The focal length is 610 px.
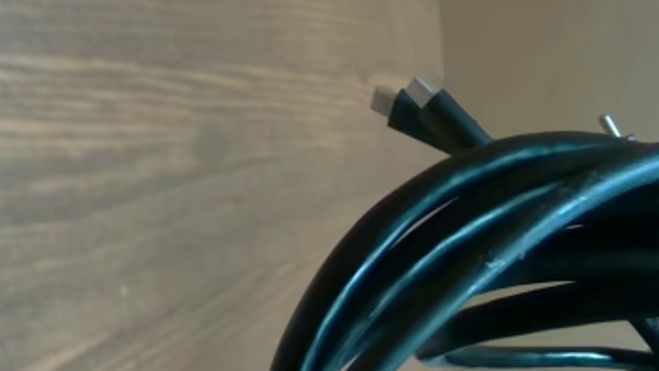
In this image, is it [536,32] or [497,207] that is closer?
[497,207]

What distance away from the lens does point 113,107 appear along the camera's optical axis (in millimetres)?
366

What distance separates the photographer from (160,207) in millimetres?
398

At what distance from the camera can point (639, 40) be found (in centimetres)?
75.8

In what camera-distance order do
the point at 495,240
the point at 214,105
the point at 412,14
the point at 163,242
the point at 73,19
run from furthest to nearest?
the point at 412,14
the point at 214,105
the point at 163,242
the point at 73,19
the point at 495,240

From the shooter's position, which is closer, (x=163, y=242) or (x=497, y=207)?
(x=497, y=207)

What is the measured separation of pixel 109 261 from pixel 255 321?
0.157 m

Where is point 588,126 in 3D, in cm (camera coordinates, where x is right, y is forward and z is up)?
(32.9, 79.5, 7.5)

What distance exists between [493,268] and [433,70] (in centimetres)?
78.8

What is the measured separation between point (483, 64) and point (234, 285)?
0.538 meters

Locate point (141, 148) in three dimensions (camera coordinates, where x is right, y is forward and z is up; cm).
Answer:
(-12.1, 38.4, 2.3)

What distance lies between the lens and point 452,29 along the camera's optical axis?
867 millimetres

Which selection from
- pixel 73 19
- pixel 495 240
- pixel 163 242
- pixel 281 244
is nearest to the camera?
pixel 495 240

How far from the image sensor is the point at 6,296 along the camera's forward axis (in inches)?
11.91

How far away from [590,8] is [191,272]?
620 millimetres

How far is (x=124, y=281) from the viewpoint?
37.0 cm

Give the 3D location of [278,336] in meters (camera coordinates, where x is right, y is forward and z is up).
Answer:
(-0.044, 0.509, -0.127)

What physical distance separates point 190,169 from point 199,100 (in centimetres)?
5.1

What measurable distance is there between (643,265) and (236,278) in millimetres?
401

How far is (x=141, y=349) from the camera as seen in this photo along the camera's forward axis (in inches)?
14.93

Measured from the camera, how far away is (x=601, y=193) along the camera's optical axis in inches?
3.19

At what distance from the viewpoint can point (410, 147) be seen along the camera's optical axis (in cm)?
76.3

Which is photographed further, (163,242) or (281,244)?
(281,244)
